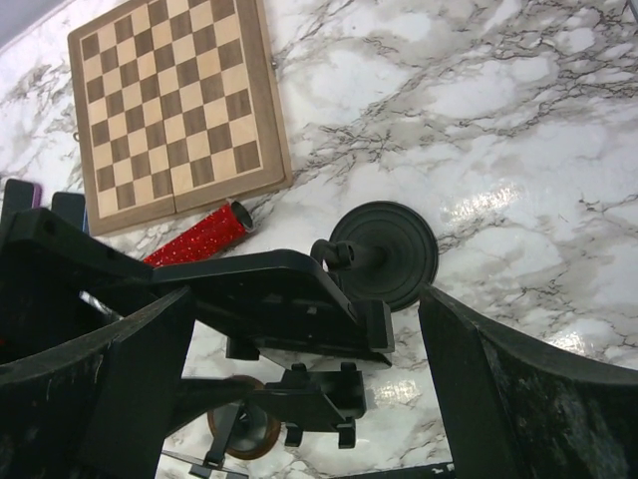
**Question:** In the camera view, is neither 'the gripper is right of the red glitter tube' nor 'the red glitter tube is left of the gripper' false?
**Answer:** yes

**Question:** In standard image coordinates, is the x value of the wooden chessboard seen at 180,125 greater than half the image width?
**Answer:** no

**Question:** Camera's-eye view: which sideways move, left or right, would risk hitting the red glitter tube?
**Answer:** left

**Question:** Suppose a robot drags the wooden chessboard seen at 180,125 a little to the left. Relative to the image, is that away from the centre or toward the centre?
**Answer:** away from the centre

